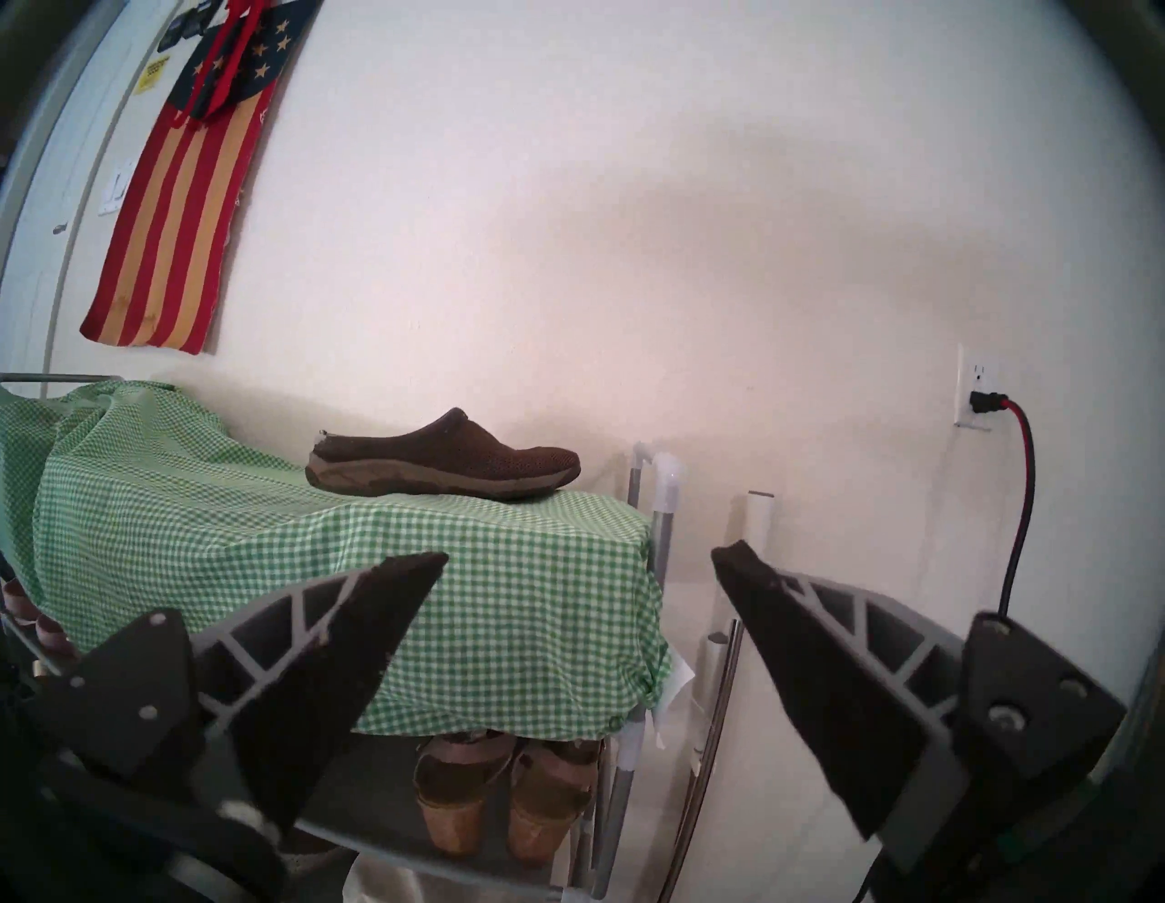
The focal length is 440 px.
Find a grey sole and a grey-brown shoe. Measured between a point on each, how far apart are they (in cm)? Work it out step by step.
Grey sole: pixel (370, 474), depth ≈ 37.2 cm
Grey-brown shoe: pixel (451, 456), depth ≈ 39.8 cm
Offset in the image plane ≈ 6.6 cm
Depth offset = 39.8 − 37.2 = 2.6 cm
Distance = √(offset in the image plane² + depth offset²) = √(6.6² + 2.6²) = 7.1 cm
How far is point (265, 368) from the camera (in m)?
0.618
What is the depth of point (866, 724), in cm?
6.7
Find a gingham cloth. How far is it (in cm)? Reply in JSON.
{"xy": [164, 515], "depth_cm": 25.3}
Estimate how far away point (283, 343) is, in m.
0.616
